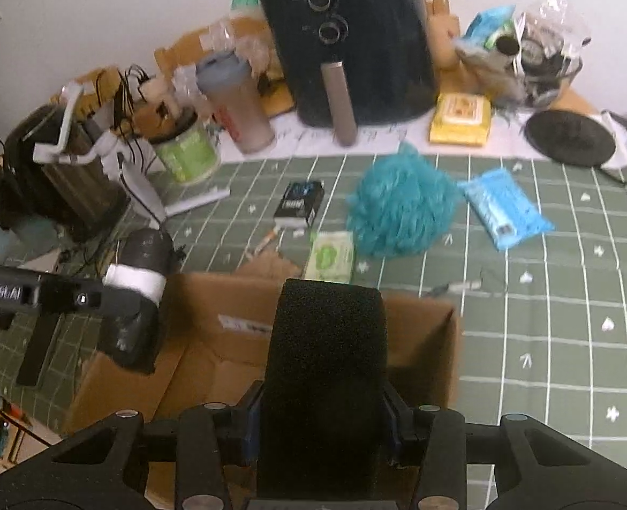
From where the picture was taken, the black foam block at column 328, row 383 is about 118 millimetres away.
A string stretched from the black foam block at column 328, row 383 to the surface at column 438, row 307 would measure 145 millimetres.
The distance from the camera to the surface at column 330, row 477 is 106 millimetres.
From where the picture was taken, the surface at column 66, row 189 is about 638 millimetres away.
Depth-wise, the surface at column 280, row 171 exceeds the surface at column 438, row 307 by 418 millimetres.
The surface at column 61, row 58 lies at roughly 1173 millimetres from the camera.
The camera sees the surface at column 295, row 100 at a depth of 687 millimetres.
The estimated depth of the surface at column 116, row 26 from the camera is 1039 millimetres.
